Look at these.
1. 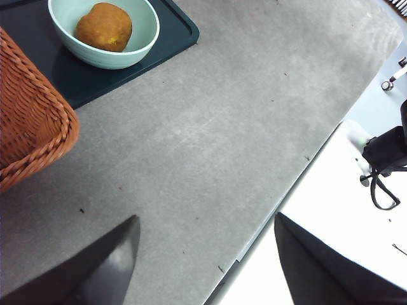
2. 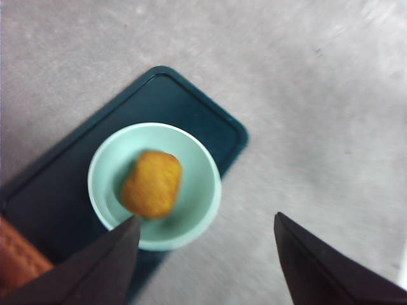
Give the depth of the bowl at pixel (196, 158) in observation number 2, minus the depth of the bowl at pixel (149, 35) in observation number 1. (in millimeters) -53 mm.
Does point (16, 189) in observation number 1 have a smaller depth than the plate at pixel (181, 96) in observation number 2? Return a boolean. True
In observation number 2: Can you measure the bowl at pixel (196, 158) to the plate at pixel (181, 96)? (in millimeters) 118 mm.
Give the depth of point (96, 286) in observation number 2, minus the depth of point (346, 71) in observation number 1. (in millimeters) -499 mm.
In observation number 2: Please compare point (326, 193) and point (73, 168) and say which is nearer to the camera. Point (73, 168).
